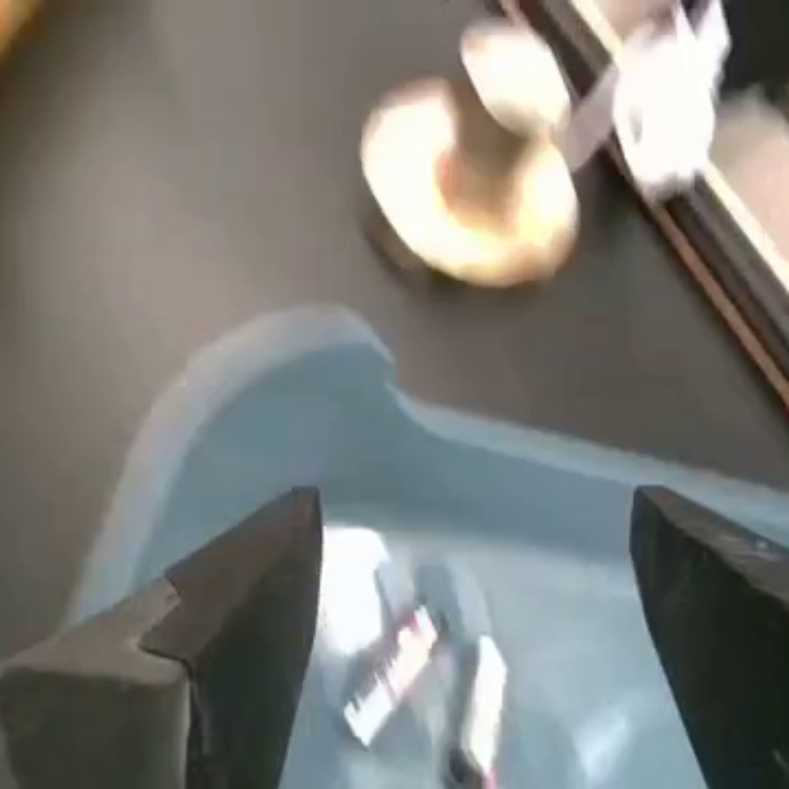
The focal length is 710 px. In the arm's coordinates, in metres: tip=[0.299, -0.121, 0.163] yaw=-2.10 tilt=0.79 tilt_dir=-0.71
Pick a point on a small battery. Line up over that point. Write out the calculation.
Small battery: at (408, 656)
Where the gripper would land: (342, 631)
Error right in the picture ~ 0.026 m
Error up in the picture ~ -0.008 m
Picture right, in the arm's axes = (cos(yaw), sin(yaw)) = (cos(-2.10), sin(-2.10)) = (-0.505, -0.863)
Picture up, in the arm's axes = (-sin(yaw), cos(yaw)) = (0.863, -0.505)
Move = error right * picture right + error up * picture up = 0.026 * (-0.505, -0.863) + (-0.008) * (0.863, -0.505) = (-0.020, -0.018) m
New position = tip + move = (0.299, -0.121) + (-0.020, -0.018) = (0.279, -0.139) m
Length of the move = sqrt((-0.020)**2 + (-0.018)**2) = 0.027 m
Lined up before the move (within 0.02 m)? 0.027 >= 0.02, so no
